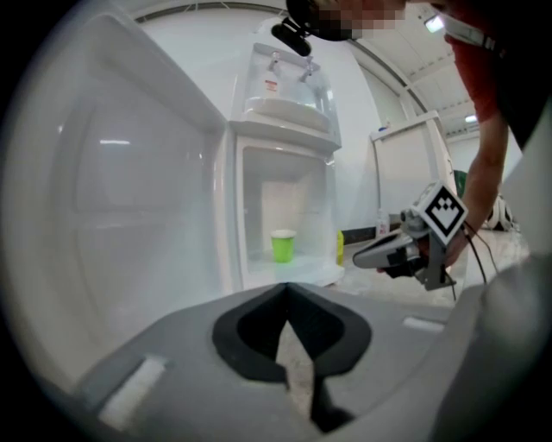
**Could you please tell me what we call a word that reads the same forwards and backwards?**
Such a word is called a palindrome.

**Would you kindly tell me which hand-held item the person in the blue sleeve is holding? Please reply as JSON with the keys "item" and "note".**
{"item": "a grey gripper-like device with a square patterned marker", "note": "The person's sleeve is red, not blue."}

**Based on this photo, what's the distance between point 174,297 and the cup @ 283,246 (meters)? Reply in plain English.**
About 0.248 meters, straight-line.

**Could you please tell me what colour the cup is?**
The cup is bright green.

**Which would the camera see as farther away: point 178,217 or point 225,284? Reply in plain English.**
Looks like point 225,284.

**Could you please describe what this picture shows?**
A wide-angle view from a gripper shows a white water dispenser with its lower compartment open and a cup inside, while a person at the right holds another gripper-like device with a square black-and-white marker on it.

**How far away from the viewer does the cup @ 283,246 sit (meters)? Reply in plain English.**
Its depth is about 0.325 meters.

